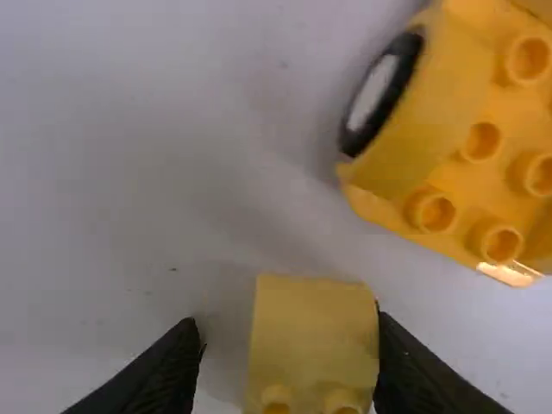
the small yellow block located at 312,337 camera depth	3.1 inches
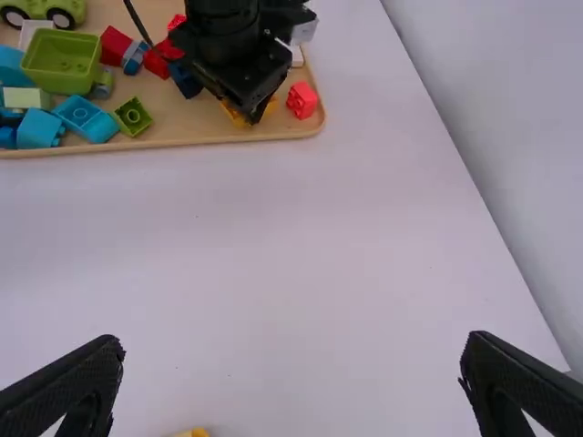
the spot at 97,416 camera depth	3.3 inches
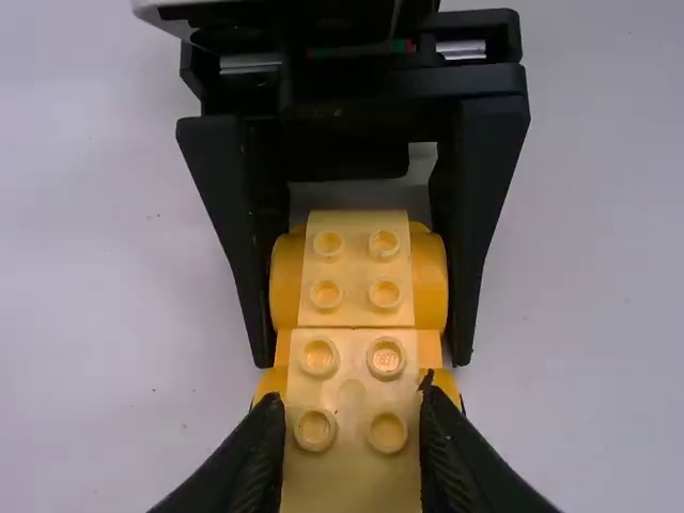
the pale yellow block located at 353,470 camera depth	3.7 inches
